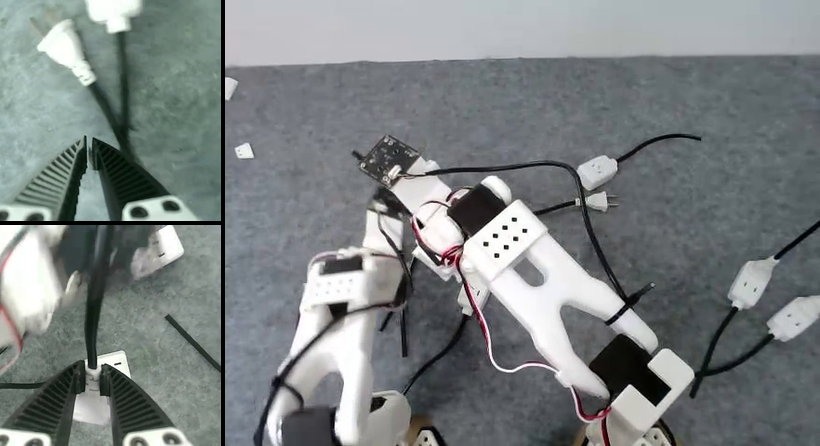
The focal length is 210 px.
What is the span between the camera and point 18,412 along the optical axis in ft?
0.278

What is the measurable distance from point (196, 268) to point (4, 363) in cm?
24.4

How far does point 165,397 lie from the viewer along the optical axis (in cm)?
24.5

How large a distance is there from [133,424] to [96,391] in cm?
5.2

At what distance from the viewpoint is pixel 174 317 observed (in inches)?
9.75

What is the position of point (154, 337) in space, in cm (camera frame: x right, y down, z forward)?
(5.1, 0.2, 24.5)

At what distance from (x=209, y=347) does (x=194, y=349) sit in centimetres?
1.8

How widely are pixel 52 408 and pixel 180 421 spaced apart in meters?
0.200

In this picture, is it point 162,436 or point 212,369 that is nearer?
point 162,436

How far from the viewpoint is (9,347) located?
0.734 feet

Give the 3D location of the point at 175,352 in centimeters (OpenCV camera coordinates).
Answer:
(7.6, 2.0, 24.9)

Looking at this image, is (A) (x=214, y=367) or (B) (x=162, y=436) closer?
(B) (x=162, y=436)

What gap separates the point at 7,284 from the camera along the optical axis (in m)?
0.219

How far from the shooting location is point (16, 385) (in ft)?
0.740

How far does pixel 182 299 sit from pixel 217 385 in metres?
0.107

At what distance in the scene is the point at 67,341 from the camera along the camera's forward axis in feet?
0.755

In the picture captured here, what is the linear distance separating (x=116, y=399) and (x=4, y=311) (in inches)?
6.91

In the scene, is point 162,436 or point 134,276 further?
point 134,276

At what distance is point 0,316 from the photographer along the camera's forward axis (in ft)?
0.720

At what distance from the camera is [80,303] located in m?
0.231

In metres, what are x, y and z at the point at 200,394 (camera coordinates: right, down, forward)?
(0.103, 0.068, 0.248)
